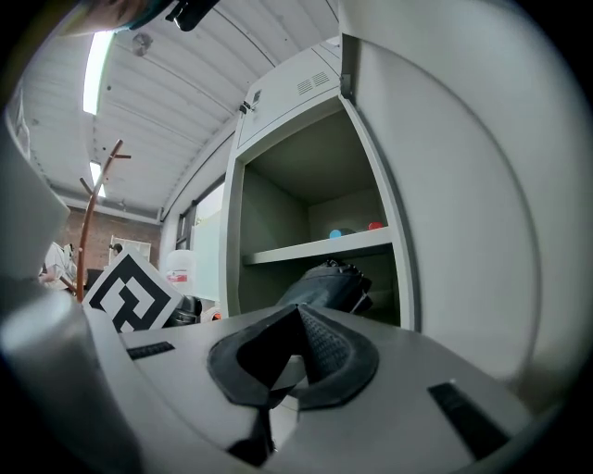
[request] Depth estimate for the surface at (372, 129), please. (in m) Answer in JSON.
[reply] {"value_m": 0.130}
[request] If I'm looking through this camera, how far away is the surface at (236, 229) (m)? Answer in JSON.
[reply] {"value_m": 0.254}
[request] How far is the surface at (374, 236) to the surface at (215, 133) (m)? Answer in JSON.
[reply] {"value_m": 2.281}
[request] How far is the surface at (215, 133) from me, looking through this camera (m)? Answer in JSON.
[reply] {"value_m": 1.495}
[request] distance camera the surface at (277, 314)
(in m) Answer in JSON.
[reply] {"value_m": 0.091}
